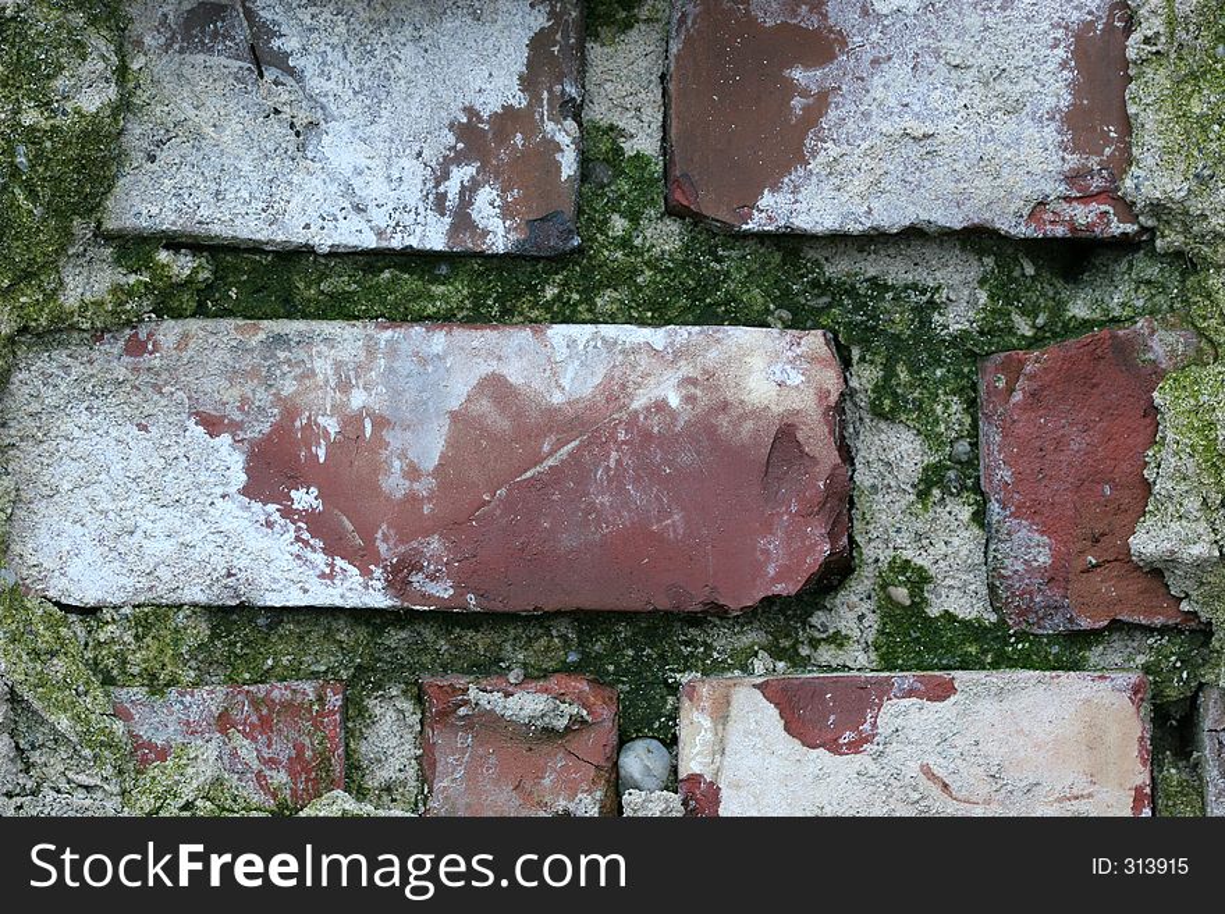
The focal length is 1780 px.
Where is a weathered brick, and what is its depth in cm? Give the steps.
Location: (918, 747)
Opposite edges: (680, 747), (1147, 743)
Size in pixels = √((1147 − 680)² + (747 − 743)²) = 467 px
Physical size ≈ 10.8 cm
Distance from the camera = focal length × physical size ÷ size in pixels = 1780 × 10.8 ÷ 467 = 41.2 cm
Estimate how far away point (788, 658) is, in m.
0.418
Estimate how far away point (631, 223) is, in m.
0.415
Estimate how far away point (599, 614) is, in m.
0.416
